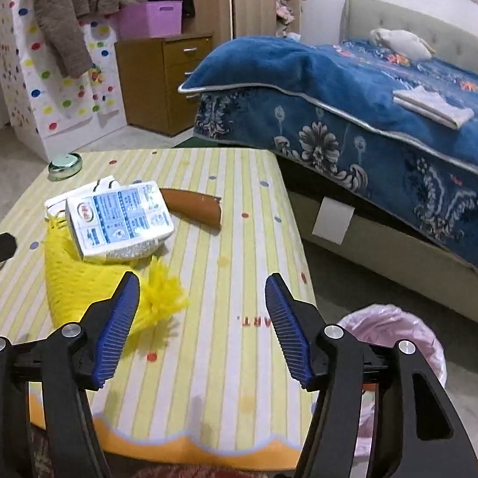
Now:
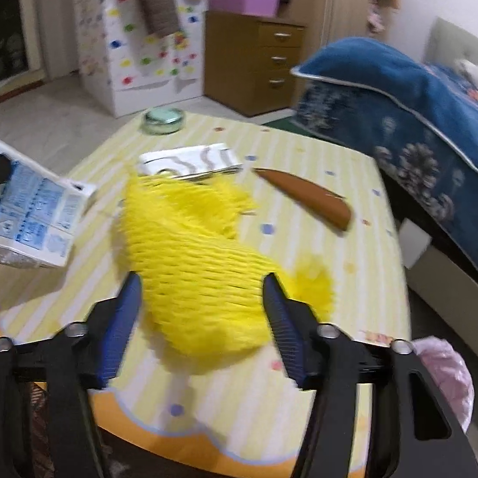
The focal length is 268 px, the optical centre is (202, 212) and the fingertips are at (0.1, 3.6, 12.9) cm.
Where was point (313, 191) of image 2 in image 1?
[190, 199]
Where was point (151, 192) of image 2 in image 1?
[53, 233]
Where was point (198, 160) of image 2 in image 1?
[89, 197]
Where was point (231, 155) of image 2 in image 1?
[116, 185]
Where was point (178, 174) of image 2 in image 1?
[71, 212]
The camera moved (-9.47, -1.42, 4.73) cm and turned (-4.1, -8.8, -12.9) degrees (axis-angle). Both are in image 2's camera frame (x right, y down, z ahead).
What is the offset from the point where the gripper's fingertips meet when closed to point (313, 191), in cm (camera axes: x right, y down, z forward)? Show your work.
Match in image 1: (190, 199)
Lens distortion: too large to triangulate
Depth ≈ 30.9 cm
Right of the camera ≈ 13.8 cm
Down from the camera ≈ -2.7 cm
From the fingertips = (right, down, depth) - fingertips = (13.8, -2.7, 30.9) - (0.1, 3.6, 12.9) = (13.7, -6.3, 18.0) cm
Between the fingers? no
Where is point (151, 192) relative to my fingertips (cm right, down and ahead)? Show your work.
Match in image 1: (53, 233)
Lens distortion: too large to triangulate
Depth ≈ 24.4 cm
Right of the camera = (x - centre x) * depth / focal length = (151 - 202) * 24.4 / 268 = -4.6 cm
Down from the camera = (y - centre y) * depth / focal length = (192 - 212) * 24.4 / 268 = -1.8 cm
From the fingertips = (right, down, depth) - fingertips = (-4.6, -1.8, 24.4) - (0.1, 3.6, 12.9) = (-4.7, -5.4, 11.5) cm
Between the fingers? no
